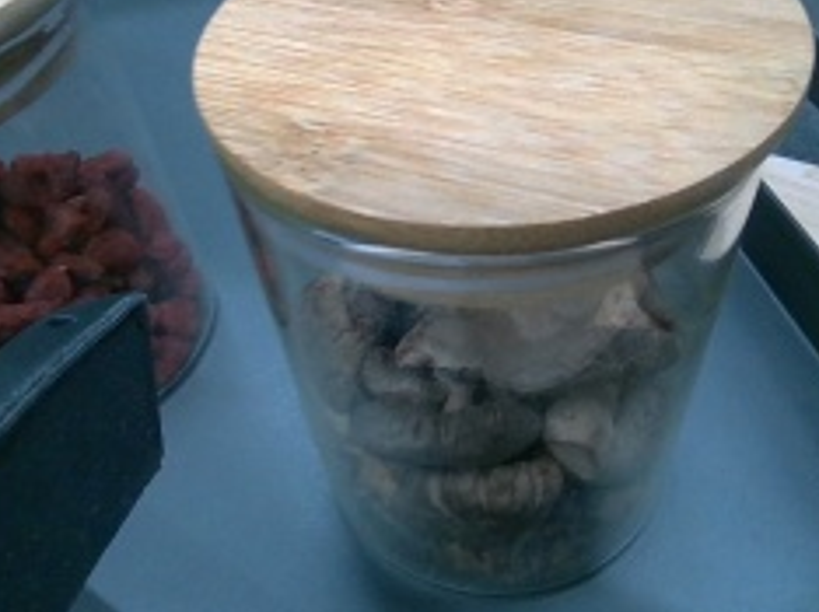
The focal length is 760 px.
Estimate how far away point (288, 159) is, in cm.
7.3
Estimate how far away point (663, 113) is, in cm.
7.2
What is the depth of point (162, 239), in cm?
15.2
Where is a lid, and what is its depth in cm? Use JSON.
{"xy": [502, 75], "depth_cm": 7.9}
